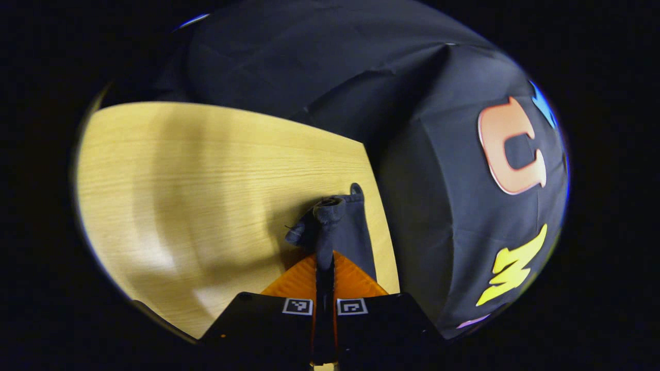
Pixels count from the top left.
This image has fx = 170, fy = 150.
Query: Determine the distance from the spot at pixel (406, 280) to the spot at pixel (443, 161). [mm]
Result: 421 millimetres
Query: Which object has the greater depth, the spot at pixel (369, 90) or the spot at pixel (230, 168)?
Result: the spot at pixel (369, 90)
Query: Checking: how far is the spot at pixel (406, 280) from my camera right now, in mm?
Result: 411 millimetres
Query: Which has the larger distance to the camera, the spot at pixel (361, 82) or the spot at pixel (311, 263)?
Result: the spot at pixel (361, 82)
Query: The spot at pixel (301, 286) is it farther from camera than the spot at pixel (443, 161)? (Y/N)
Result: N
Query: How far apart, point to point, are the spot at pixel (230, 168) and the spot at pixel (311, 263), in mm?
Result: 121 millimetres
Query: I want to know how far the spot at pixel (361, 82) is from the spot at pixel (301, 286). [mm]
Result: 568 millimetres
